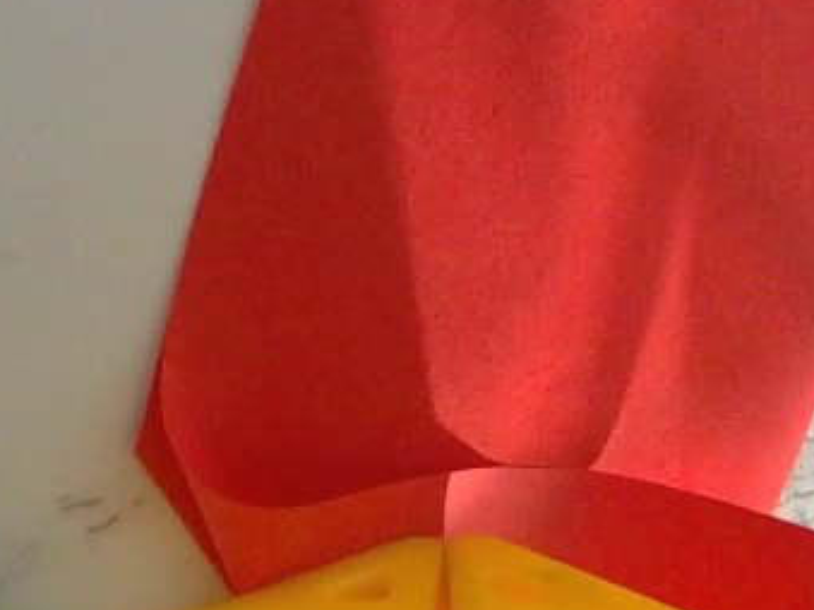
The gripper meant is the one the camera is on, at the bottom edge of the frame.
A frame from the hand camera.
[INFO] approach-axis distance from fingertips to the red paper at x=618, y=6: 2 centimetres
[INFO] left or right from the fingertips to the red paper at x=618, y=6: right
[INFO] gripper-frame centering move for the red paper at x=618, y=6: right by 2 centimetres and up by 5 centimetres
